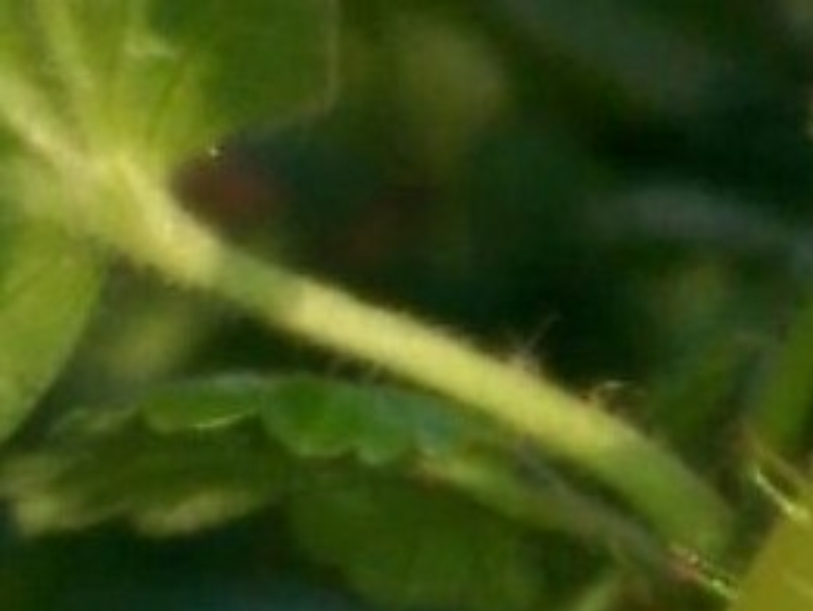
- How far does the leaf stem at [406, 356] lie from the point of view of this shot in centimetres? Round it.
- 14 centimetres
